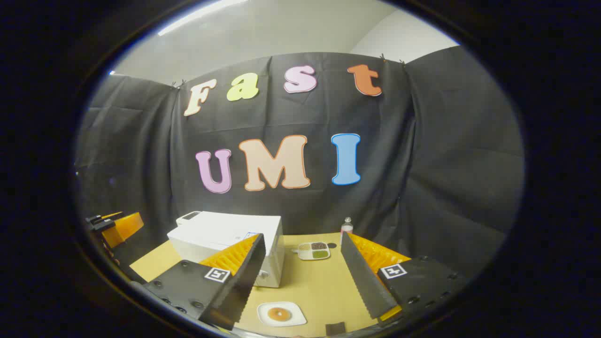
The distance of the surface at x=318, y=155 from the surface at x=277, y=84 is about fifty-three centimetres.
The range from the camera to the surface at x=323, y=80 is seventy centimetres.
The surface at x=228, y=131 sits seventy-six centimetres from the camera.
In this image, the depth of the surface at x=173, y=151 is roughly seventy-four centimetres.
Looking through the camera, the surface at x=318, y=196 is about eighty-one centimetres away.
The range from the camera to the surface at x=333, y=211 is eighty-three centimetres.
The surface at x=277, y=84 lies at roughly seventy-two centimetres from the camera.
